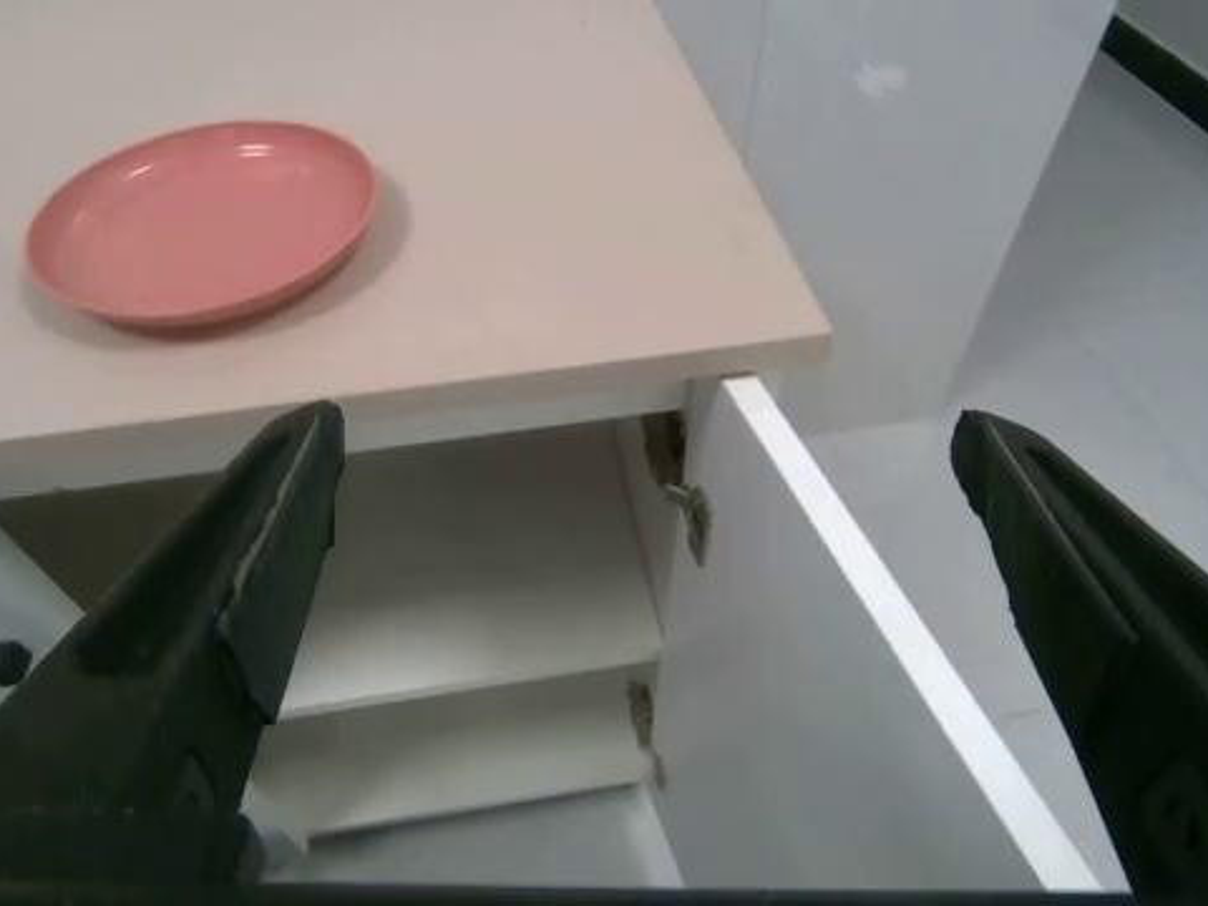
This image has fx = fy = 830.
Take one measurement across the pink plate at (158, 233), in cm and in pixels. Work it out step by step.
Physical size ≈ 17.1 cm
Opposite edges: (28, 260), (376, 190)
Size in pixels = √((376 - 28)² + (260 - 190)²) = 355 px
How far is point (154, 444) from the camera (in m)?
0.382
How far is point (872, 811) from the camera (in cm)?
37.1
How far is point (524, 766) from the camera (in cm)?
90.2
